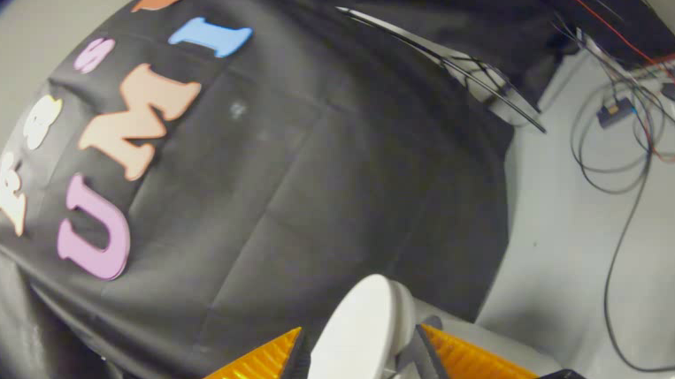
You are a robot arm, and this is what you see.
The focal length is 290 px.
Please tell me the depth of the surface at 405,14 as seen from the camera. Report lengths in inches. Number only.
28.4

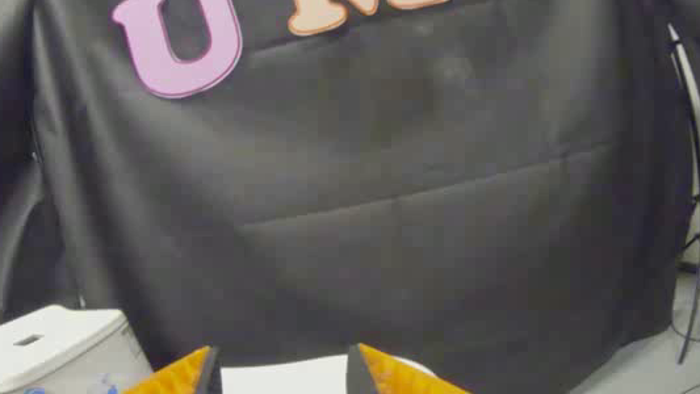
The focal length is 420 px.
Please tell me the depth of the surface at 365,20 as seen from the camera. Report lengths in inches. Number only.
29.5

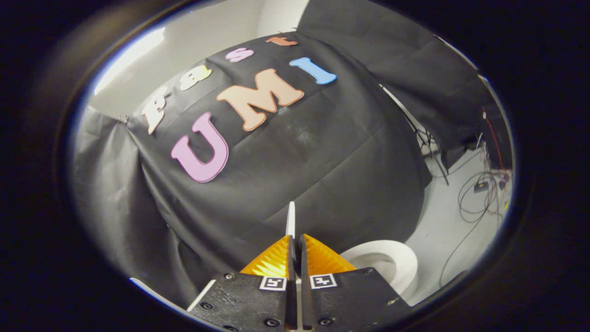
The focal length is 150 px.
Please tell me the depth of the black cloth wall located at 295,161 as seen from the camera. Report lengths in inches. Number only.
23.0

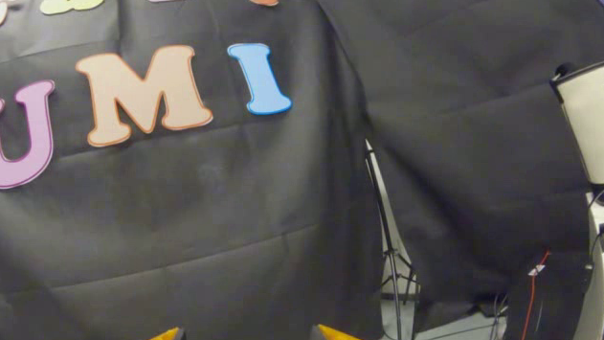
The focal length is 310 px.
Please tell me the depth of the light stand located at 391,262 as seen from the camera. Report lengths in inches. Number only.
40.3

